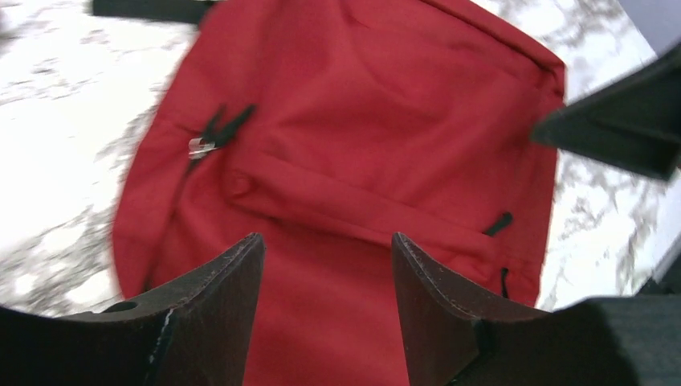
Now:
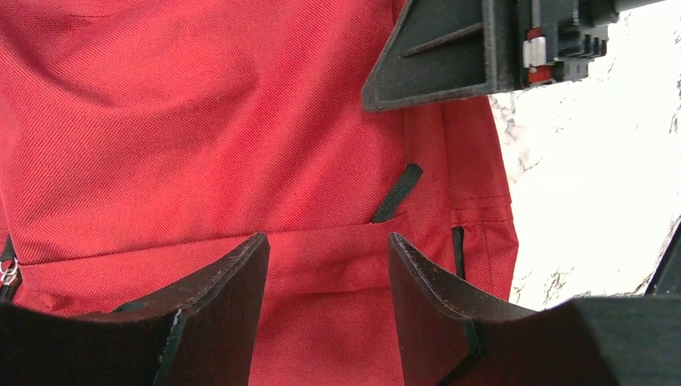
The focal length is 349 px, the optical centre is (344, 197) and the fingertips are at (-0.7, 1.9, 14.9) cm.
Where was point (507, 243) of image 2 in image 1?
[533, 289]
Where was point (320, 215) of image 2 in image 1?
[454, 214]
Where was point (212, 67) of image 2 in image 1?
[432, 95]
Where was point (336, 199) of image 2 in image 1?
[461, 210]
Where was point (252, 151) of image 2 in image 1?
[427, 156]
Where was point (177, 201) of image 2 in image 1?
[373, 162]
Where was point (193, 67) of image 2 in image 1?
[424, 89]
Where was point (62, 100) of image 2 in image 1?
[357, 66]
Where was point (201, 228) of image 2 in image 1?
[378, 186]
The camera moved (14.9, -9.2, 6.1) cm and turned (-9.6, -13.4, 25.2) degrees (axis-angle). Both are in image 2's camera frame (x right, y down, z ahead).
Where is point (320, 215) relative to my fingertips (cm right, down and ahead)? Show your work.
In image 1: (454, 214)
Lens distortion: small
With the camera's turn undone = (454, 214) rotated by (9.6, 13.4, -25.2) degrees = (536, 81)
Shift in x = 536 - 320 = 216 px
Pixels from centre = 536 - 344 = 192 px
Depth = (focal length * move right - pixels from centre * move ahead) / shift = (349 * 14.9 - 192 * 6.1) / 216 = (5200.1 - 1171.2) / 216 = 4028.9 / 216 = 18.7 cm
Right of the camera = (x - centre x) * depth / focal length = (320 - 344) * 18.7 / 349 = -1.3 cm
Down from the camera = (y - centre y) * depth / focal length = (215 - 197) * 18.7 / 349 = 1.0 cm
From the fingertips = (right, down, depth) - fingertips = (-1.3, 1.0, 18.7) - (-0.7, 1.9, 14.9) = (-0.6, -0.9, 3.8) cm
Between the fingers? no
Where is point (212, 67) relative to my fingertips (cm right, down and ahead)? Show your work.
In image 1: (432, 95)
Lens distortion: small
With the camera's turn undone = (432, 95) rotated by (9.6, 13.4, -25.2) degrees = (458, -35)
Shift in x = 458 - 212 = 246 px
Pixels from centre = 458 - 344 = 114 px
Depth = (focal length * move right - pixels from centre * move ahead) / shift = (349 * 14.9 - 114 * 6.1) / 246 = (5200.1 - 695.4) / 246 = 4504.7 / 246 = 18.3 cm
Right of the camera = (x - centre x) * depth / focal length = (212 - 344) * 18.3 / 349 = -6.9 cm
Down from the camera = (y - centre y) * depth / focal length = (67 - 197) * 18.3 / 349 = -6.8 cm
From the fingertips = (right, down, depth) - fingertips = (-6.9, -6.8, 18.3) - (-0.7, 1.9, 14.9) = (-6.2, -8.7, 3.4) cm
Between the fingers? no
